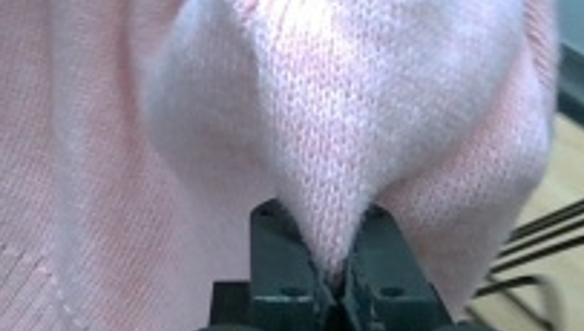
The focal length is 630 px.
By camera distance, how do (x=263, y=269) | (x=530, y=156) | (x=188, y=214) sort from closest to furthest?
(x=263, y=269), (x=530, y=156), (x=188, y=214)

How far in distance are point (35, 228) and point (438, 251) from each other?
0.118m

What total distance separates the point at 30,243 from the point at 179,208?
0.051 metres

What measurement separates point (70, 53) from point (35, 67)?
1.4cm

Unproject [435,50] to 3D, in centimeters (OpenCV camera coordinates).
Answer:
(2.1, -1.7, 9.6)

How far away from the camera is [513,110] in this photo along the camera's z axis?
108 mm

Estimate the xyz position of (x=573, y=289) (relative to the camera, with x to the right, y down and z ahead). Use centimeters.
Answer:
(18.5, 8.2, 41.5)

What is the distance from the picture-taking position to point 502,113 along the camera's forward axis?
0.107m

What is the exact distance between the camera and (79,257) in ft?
0.568

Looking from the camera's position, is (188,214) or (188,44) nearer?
(188,44)

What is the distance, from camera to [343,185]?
93mm

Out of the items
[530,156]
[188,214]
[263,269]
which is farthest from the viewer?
[188,214]

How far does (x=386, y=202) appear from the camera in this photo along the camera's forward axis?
110 mm

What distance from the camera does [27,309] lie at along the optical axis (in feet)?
0.587

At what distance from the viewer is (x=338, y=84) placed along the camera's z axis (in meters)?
0.092

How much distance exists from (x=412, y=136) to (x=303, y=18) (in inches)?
0.95

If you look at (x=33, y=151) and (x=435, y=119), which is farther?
(x=33, y=151)

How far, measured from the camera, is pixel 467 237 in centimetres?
12.0

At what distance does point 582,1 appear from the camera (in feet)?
4.889

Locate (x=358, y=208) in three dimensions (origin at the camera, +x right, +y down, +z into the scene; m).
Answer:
(0.010, 0.007, 0.094)

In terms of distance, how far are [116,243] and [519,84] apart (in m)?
0.113

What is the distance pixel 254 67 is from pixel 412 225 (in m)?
0.042

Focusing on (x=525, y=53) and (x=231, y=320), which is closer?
(x=231, y=320)
